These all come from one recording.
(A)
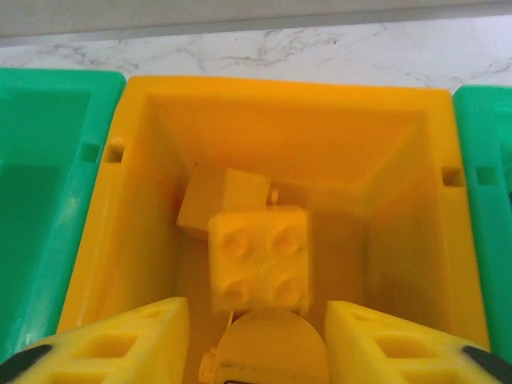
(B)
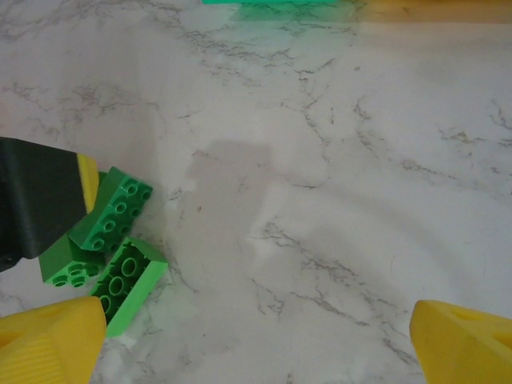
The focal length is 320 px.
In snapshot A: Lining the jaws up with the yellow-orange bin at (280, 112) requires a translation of 8 millimetres to the right and 51 millimetres up.
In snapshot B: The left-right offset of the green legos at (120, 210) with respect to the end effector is 105 millimetres to the left.
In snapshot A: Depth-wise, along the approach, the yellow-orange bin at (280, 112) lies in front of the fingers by 49 millimetres.
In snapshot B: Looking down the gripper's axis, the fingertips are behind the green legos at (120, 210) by 141 millimetres.
